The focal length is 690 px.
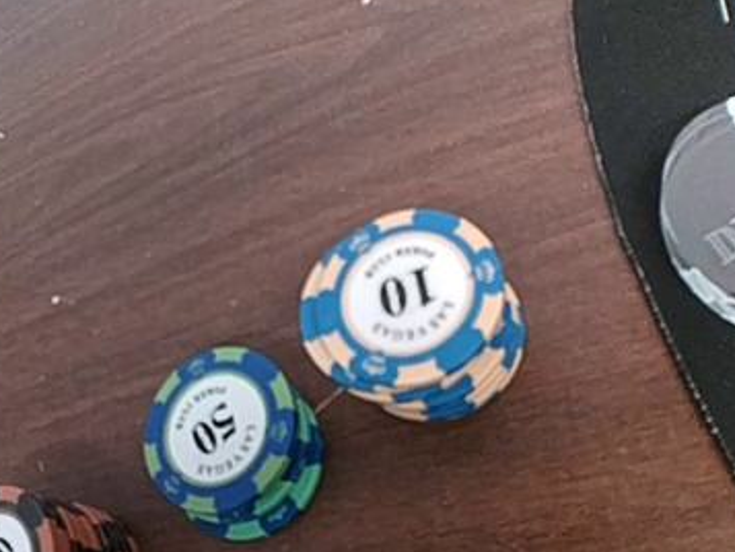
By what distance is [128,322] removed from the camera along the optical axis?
0.636 ft

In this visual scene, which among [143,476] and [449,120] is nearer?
[143,476]

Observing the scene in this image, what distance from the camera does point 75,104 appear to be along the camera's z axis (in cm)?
25.8

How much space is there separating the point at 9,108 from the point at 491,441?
25.7cm

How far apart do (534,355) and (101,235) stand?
0.143m

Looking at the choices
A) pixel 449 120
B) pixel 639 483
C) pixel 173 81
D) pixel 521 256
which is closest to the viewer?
pixel 639 483

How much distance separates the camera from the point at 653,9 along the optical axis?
0.184 metres

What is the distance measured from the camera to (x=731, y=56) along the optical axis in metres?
0.169

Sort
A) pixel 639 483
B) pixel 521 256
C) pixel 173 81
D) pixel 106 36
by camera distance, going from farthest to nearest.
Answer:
pixel 106 36
pixel 173 81
pixel 521 256
pixel 639 483

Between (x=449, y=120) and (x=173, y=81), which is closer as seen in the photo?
(x=449, y=120)

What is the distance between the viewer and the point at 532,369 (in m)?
0.150

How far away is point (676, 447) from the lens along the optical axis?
131 millimetres

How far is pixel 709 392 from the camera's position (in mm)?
132

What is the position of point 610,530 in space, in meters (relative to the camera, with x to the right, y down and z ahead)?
(0.050, 0.050, 0.128)

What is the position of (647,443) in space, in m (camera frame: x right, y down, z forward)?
(0.059, 0.034, 0.134)

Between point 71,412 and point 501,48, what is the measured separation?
16.6 cm

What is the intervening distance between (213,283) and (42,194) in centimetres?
9.8

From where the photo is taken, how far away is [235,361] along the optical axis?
0.159 meters

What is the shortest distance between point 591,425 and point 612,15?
0.397 feet

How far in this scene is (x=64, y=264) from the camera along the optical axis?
0.216 m

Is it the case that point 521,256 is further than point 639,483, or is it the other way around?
point 521,256

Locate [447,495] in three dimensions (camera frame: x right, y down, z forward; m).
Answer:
(0.018, 0.046, 0.142)

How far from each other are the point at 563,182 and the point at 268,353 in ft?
0.283
